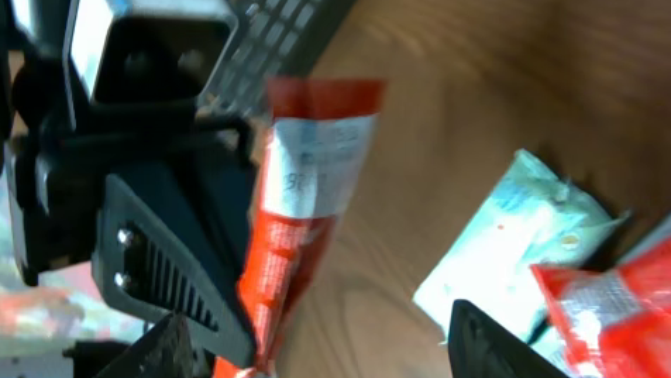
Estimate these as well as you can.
Is it the surface at (x=567, y=306) or the surface at (x=16, y=342) that's closer to the camera?
[a] the surface at (x=567, y=306)
[b] the surface at (x=16, y=342)

a

i need the depth for the surface at (x=430, y=299)
[a] 9.0 inches
[b] 12.8 inches

b

What's the depth to the surface at (x=386, y=71)?
[a] 18.5 inches
[b] 13.1 inches

a

If I'm looking through this camera, how far away is the surface at (x=99, y=35)?
[a] 8.4 inches
[b] 5.2 inches

b

